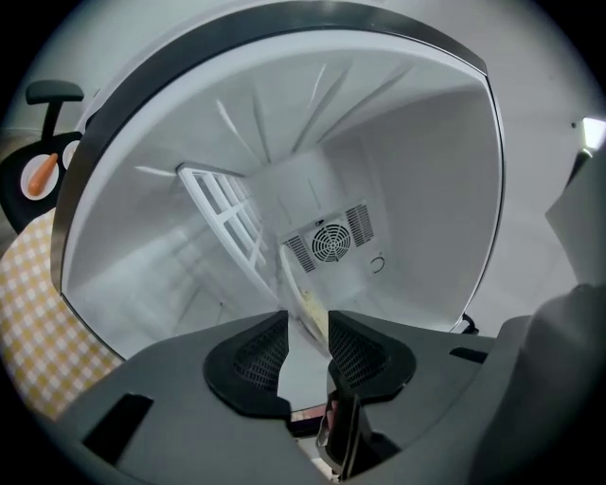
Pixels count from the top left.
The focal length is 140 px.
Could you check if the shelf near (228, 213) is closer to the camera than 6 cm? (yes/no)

No

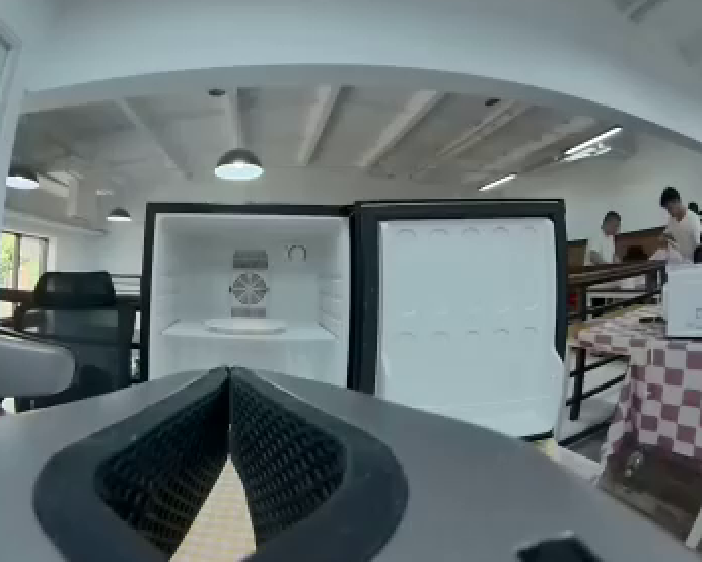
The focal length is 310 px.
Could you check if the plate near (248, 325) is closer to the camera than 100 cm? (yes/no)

Yes

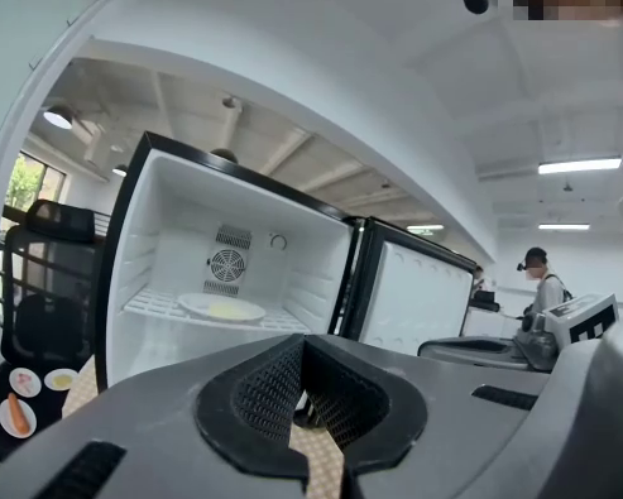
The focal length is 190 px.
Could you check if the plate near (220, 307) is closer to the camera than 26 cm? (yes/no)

No

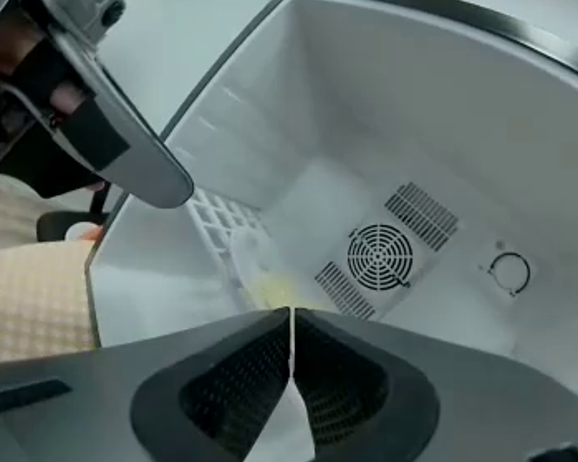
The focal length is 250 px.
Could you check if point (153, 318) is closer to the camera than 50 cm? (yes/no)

Yes

